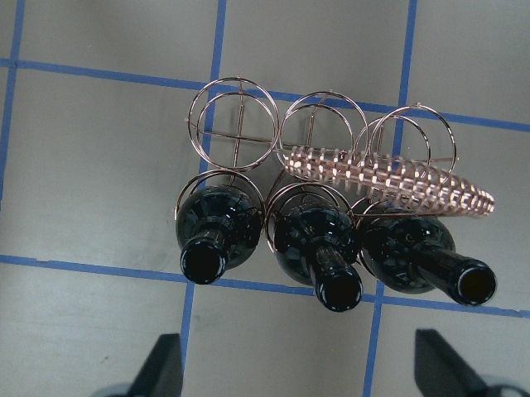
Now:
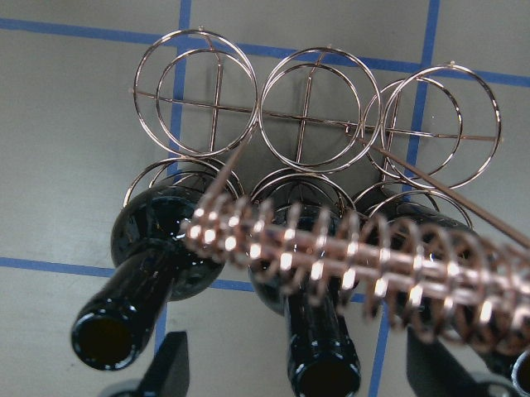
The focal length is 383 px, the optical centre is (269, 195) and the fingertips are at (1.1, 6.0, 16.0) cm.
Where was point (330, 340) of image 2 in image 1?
[342, 267]
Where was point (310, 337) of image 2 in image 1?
[327, 267]
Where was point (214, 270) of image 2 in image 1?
[248, 251]
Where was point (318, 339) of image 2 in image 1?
[333, 266]
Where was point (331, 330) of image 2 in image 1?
[341, 262]
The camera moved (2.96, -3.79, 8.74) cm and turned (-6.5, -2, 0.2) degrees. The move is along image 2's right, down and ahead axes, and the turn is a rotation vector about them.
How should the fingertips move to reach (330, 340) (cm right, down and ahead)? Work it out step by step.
In image 1: (342, 267)
Lens distortion: small
Without the rotation = (342, 267) rotated by (6.5, 2, -0.2) degrees = (355, 223)
Disparity in y = 223 − 340 = -117 px
Pixels from centre = 223 − 195 = 28 px
Depth = (focal length × move down − pixels from centre × move ahead) / disparity = (383 × (-3.79) − 28 × 8.74) / (-117) = (-1451.57 − 244.72) / (-117) = -1696.29 / (-117) = 14.5 cm
Right of the camera = (x − centre x) × depth / focal length = (330 − 269) × 14.5 / 383 = 2.3 cm
Down from the camera = (y − centre y) × depth / focal length = (340 − 195) × 14.5 / 383 = 5.5 cm
Offset = (right, down, depth) − fingertips = (2.3, 5.5, 14.5) − (1.1, 6.0, 16.0) = (1.2, -0.5, -1.5) cm
Between the fingers? yes
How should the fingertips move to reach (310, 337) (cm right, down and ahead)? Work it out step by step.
In image 1: (327, 267)
Lens distortion: small
Without the rotation = (327, 267) rotated by (6.5, 2, -0.2) degrees = (340, 223)
Disparity in y = 223 − 337 = -114 px
Pixels from centre = 223 − 195 = 28 px
Depth = (focal length × move down − pixels from centre × move ahead) / disparity = (383 × (-3.79) − 28 × 8.74) / (-114) = (-1451.57 − 244.72) / (-114) = -1696.29 / (-114) = 14.9 cm
Right of the camera = (x − centre x) × depth / focal length = (310 − 269) × 14.9 / 383 = 1.6 cm
Down from the camera = (y − centre y) × depth / focal length = (337 − 195) × 14.9 / 383 = 5.5 cm
Offset = (right, down, depth) − fingertips = (1.6, 5.5, 14.9) − (1.1, 6.0, 16.0) = (0.5, -0.5, -1.1) cm
Between the fingers? yes
